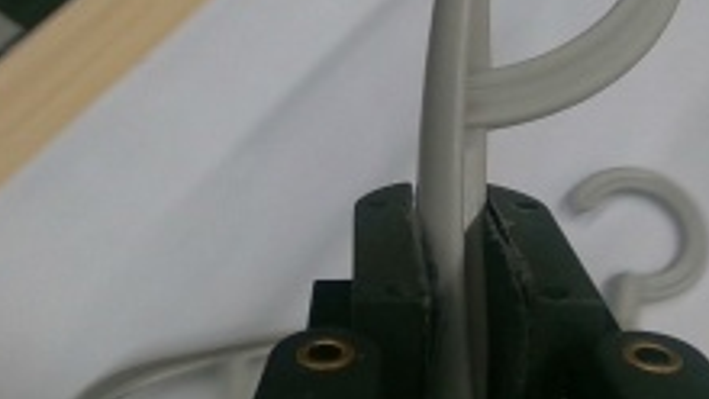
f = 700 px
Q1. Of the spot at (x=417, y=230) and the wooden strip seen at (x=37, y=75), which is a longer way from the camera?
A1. The wooden strip seen at (x=37, y=75) is the more distant one.

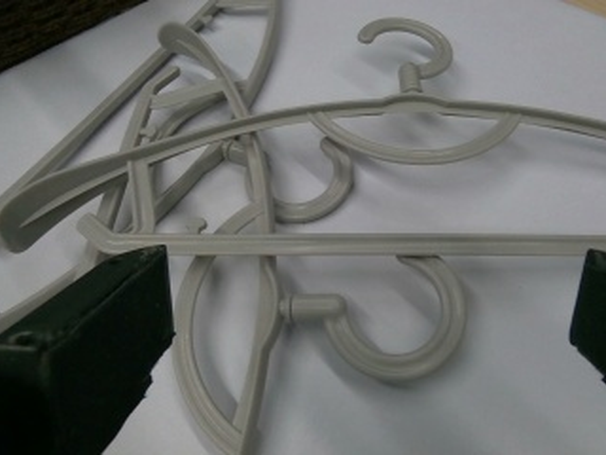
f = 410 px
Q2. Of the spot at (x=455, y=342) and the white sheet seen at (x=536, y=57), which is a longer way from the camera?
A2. The white sheet seen at (x=536, y=57) is the more distant one.

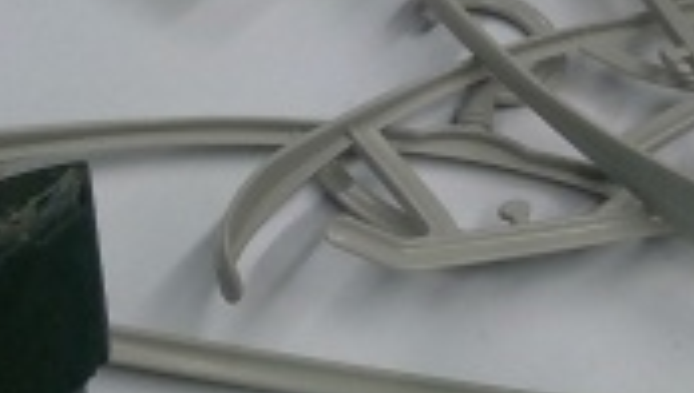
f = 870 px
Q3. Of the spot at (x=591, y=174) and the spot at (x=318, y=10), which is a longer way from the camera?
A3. The spot at (x=318, y=10) is the more distant one.

